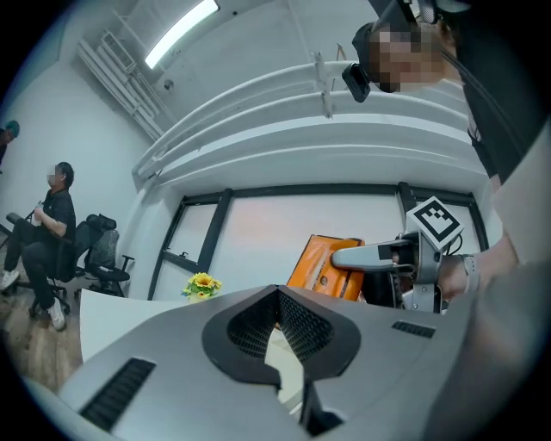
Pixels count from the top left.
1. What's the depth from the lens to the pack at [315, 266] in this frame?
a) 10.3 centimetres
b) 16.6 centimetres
b) 16.6 centimetres
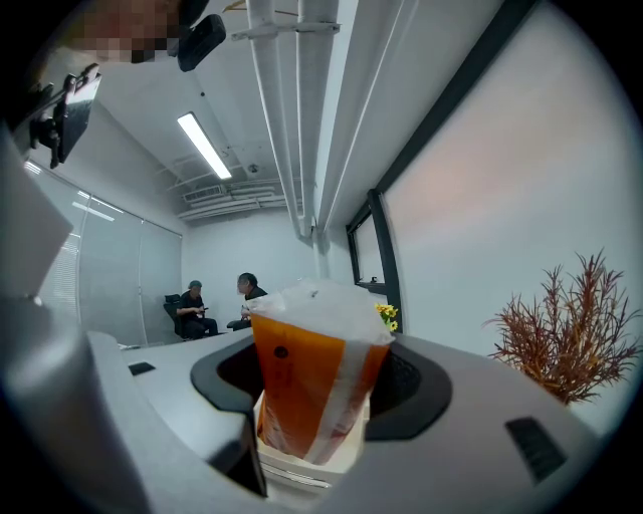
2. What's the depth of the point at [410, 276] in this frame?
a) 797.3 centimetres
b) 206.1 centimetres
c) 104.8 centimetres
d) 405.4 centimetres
c) 104.8 centimetres
